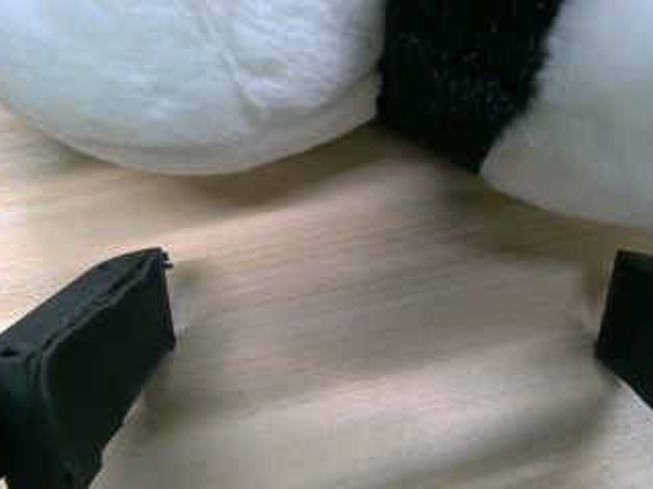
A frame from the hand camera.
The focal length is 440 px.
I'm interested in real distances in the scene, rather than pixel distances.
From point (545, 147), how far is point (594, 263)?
The distance of point (545, 147) from point (594, 263) is about 5.7 cm.
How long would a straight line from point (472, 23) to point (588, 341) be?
The actual distance between point (472, 23) and point (588, 341) is close to 7.6 cm.
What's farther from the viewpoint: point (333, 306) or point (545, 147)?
Of the pair point (333, 306) and point (545, 147), the one farther out is point (333, 306).
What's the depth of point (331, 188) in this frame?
Along the camera's viewing axis, point (331, 188) is 11.6 cm out.
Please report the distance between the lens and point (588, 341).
Measured from the camera, point (588, 341) is 9.7 cm away.
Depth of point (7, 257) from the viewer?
The camera is separated from point (7, 257) by 11.1 cm.
